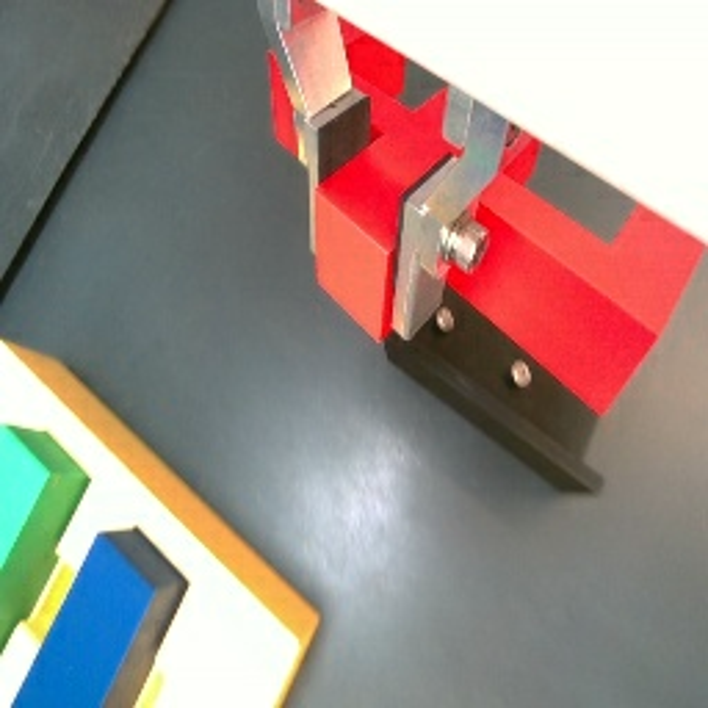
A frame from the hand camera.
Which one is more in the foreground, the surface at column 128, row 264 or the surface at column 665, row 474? The surface at column 665, row 474
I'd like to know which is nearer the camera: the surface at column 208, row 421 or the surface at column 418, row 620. The surface at column 418, row 620
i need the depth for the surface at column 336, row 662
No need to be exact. About 10 inches
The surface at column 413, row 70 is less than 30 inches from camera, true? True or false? True
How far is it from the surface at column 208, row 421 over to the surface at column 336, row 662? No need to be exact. About 5 inches
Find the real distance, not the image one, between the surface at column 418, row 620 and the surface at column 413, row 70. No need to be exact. About 11 inches
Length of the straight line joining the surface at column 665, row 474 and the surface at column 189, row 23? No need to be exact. About 16 inches
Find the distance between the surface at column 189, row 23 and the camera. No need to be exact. About 14 inches
